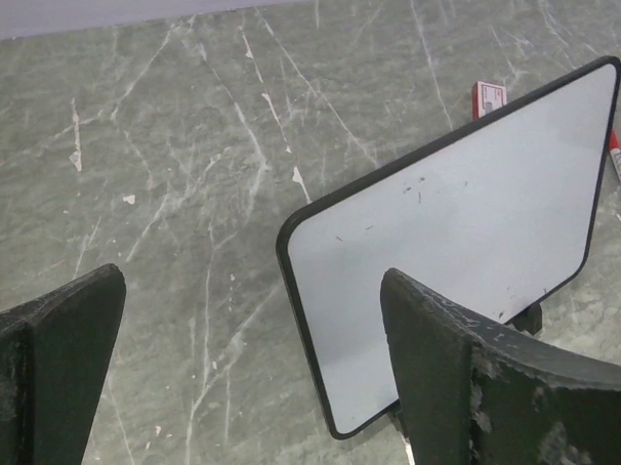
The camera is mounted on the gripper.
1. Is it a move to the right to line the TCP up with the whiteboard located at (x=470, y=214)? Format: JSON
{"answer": true}
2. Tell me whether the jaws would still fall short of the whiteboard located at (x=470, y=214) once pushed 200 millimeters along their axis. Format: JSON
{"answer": false}
